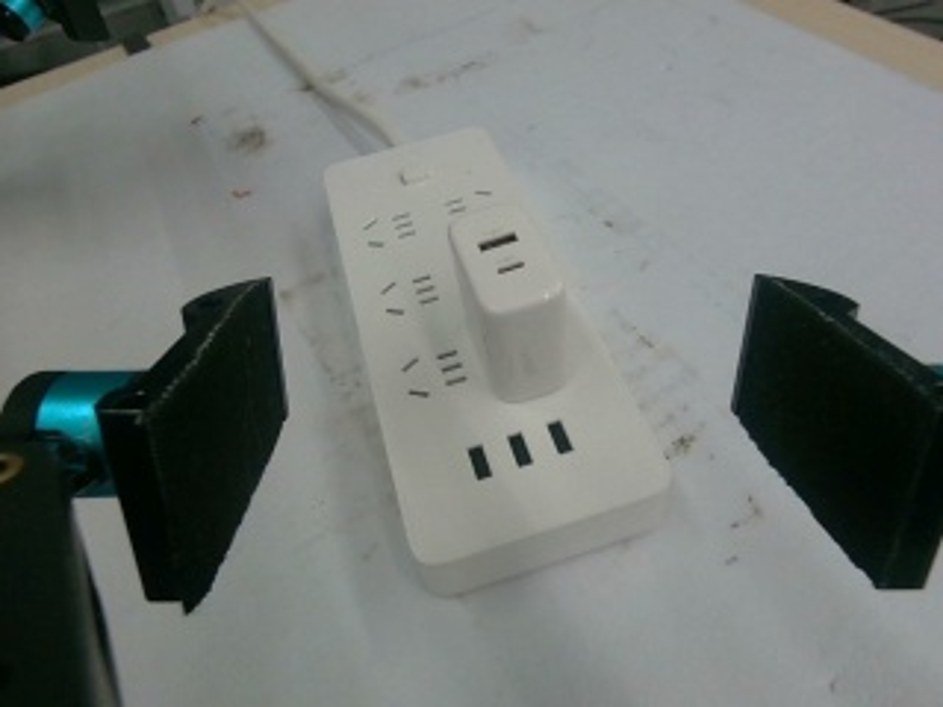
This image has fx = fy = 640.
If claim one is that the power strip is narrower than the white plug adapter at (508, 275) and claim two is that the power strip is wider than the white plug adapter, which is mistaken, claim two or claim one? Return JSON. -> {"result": "claim one"}
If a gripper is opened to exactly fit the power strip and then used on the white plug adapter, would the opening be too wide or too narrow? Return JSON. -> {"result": "too wide"}
